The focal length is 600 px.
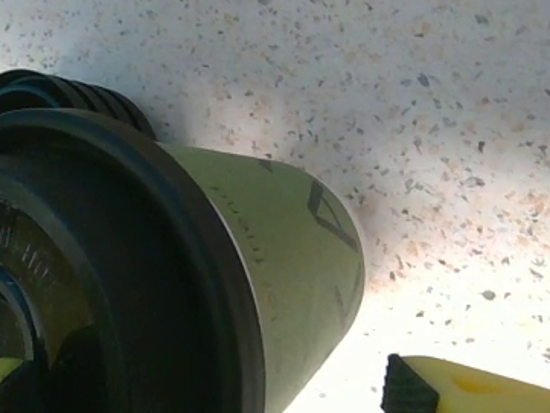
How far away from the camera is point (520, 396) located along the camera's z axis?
80mm

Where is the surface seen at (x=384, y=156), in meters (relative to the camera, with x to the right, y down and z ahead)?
(0.038, -0.018, 0.217)

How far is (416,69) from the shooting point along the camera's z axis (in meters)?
0.21

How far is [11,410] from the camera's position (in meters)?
0.08

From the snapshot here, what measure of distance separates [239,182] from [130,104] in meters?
0.13

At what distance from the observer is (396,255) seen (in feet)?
0.71

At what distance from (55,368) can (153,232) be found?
26 mm

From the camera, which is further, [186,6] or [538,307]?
[186,6]

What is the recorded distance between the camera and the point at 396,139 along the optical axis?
0.707ft

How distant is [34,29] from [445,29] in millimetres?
200

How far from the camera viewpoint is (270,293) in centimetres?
11.0

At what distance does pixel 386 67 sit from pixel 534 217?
69 millimetres

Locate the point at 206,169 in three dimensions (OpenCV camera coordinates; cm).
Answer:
(-1.4, -0.7, 11.9)

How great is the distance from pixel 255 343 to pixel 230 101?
0.16 metres

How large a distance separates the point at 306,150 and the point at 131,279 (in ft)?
0.49

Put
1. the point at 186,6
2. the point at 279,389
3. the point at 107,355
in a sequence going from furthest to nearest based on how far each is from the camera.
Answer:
the point at 186,6 > the point at 279,389 > the point at 107,355

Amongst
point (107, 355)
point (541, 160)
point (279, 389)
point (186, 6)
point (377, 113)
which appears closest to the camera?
point (107, 355)

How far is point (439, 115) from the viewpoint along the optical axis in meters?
0.21

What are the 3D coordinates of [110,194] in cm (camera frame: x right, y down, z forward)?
(-2.6, -0.2, 9.3)

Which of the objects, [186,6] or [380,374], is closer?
[380,374]

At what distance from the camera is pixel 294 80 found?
9.08 inches

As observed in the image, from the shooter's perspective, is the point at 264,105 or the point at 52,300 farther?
the point at 264,105

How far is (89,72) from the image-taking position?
0.27 m
